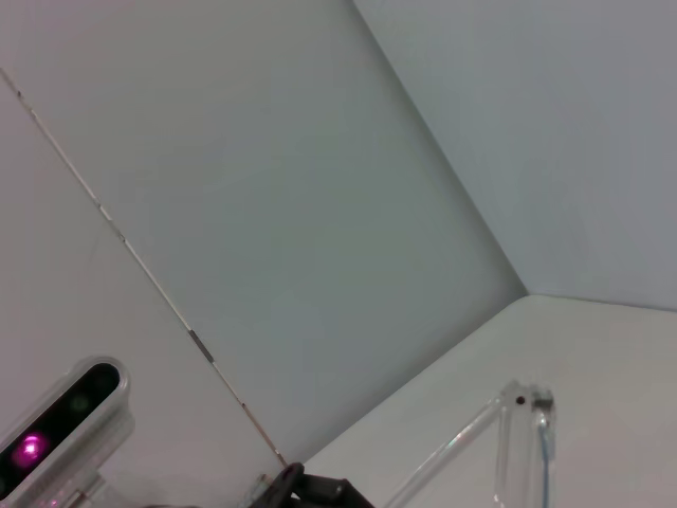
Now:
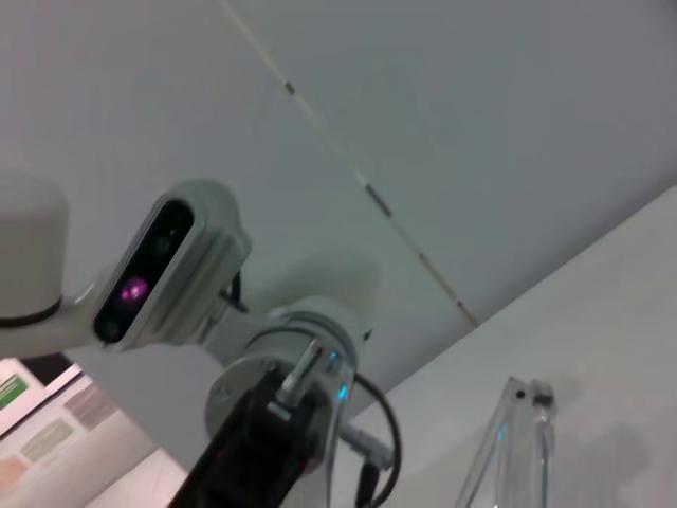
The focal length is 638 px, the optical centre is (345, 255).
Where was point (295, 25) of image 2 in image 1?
[131, 181]
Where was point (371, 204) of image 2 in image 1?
[195, 348]
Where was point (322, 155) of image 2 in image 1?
[148, 299]
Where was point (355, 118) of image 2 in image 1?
[184, 266]
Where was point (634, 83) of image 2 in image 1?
[427, 253]
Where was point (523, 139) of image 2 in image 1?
[336, 294]
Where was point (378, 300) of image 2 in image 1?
[195, 445]
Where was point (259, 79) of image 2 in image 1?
[91, 226]
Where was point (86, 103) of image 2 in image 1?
out of view
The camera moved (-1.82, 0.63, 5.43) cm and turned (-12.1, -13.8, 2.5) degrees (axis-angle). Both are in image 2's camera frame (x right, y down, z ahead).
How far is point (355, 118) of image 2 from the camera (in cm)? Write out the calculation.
Match in image 1: (184, 266)
Lens distortion: small
With the camera's turn undone = (184, 266) rotated by (12.1, 13.8, -2.5) degrees = (338, 134)
Shift in x = 338 - 355 = -17 px
Pixels from centre = 338 - 345 = -7 px
Depth = (focal length * move right - pixels from centre * move ahead) / shift = (638 * (-1.82) - (-7) * 5.43) / (-17) = (-1161.16 - (-38.01)) / (-17) = -1123.15 / (-17) = 66.1 cm
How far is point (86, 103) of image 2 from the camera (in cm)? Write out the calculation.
Match in image 1: out of view, so can't triangulate
Estimated depth ≈ 63.7 cm
